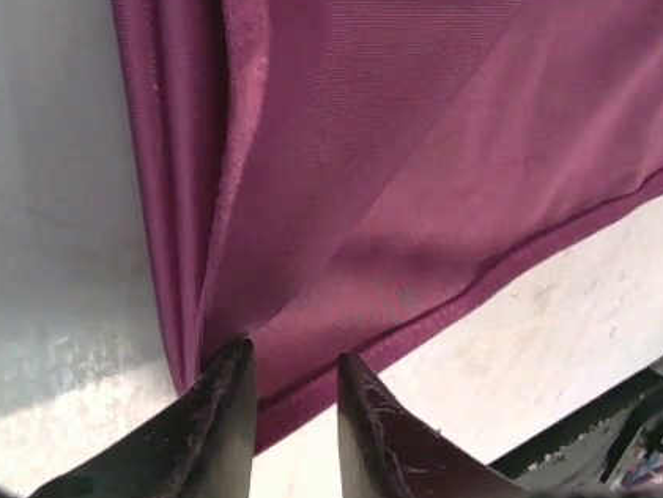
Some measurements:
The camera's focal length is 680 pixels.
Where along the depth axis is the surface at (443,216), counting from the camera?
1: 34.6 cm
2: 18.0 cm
2
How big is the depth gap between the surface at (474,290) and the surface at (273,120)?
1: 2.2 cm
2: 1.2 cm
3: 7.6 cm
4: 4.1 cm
3
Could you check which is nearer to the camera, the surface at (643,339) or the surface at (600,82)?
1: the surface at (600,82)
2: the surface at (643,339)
1
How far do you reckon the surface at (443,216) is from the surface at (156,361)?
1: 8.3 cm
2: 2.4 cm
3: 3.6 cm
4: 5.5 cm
1
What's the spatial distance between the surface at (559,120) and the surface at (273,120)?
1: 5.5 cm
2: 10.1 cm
2
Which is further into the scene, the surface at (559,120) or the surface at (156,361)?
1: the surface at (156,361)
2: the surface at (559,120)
2
